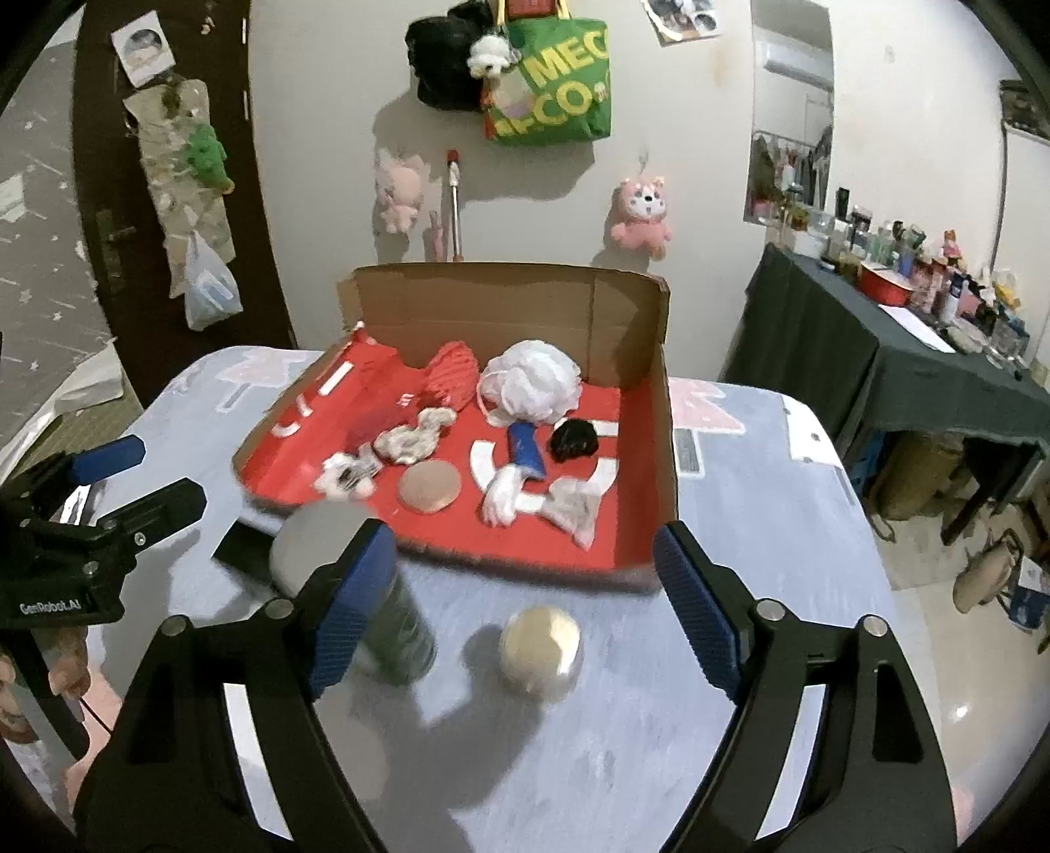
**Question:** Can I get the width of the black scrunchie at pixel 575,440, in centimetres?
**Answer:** Roughly 4.7 cm.

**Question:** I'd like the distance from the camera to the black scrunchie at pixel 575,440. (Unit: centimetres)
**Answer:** I'd say 35.5 cm.

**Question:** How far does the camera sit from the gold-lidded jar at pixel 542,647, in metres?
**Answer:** About 0.169 m.

